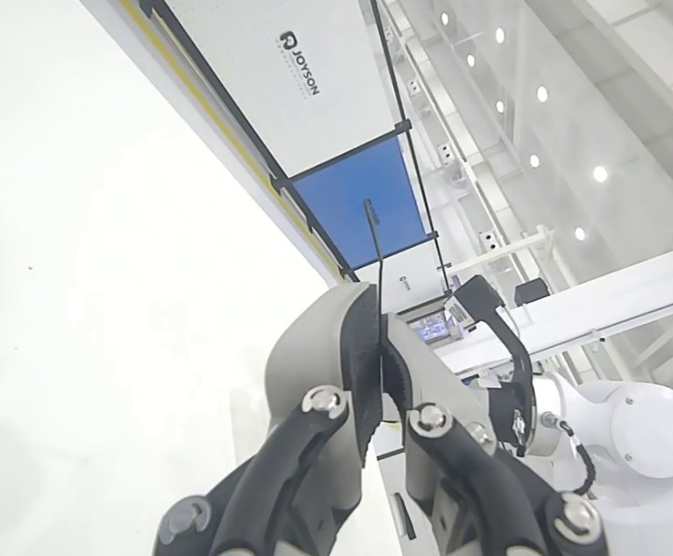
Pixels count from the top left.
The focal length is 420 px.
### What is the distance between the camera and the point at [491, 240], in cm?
Approx. 495.4 centimeters

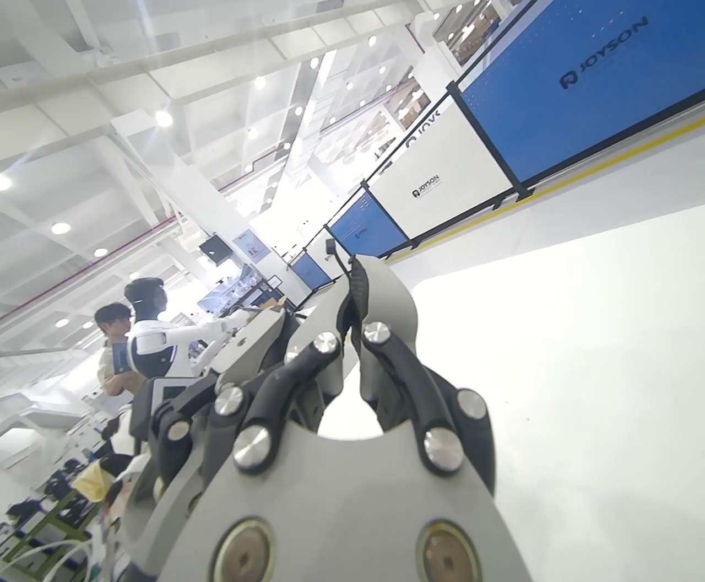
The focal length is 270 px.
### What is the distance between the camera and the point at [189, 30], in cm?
Approx. 329.1 centimeters

